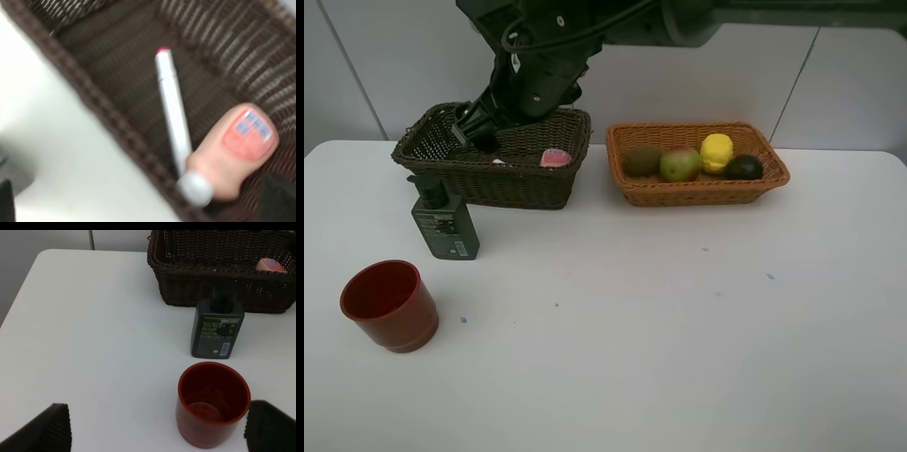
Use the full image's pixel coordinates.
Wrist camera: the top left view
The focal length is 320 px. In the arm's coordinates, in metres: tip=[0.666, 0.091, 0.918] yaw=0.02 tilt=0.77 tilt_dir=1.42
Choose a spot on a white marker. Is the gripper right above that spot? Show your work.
White marker: pixel (173, 109)
Going straight down, the gripper lands at: (98, 217)
Error right in the image ≈ 0.076 m
Error up in the image ≈ 0.105 m
Image right, in the arm's axes = (cos(yaw), sin(yaw)) = (cos(0.02), sin(0.02)) = (1.000, 0.020)
Image up, in the arm's axes = (-sin(yaw), cos(yaw)) = (-0.020, 1.000)
Move = error right * image right + error up * image up = 0.076 * (1.000, 0.020) + 0.105 * (-0.020, 1.000) = (0.074, 0.107) m
Goal = tip + move = (0.666, 0.091) + (0.074, 0.107) = (0.740, 0.198) m
Distance to move = sqrt(0.074^2 + 0.107^2) = 0.130 m
Lined up (within 0.02 m)? 0.130 >= 0.02, so no
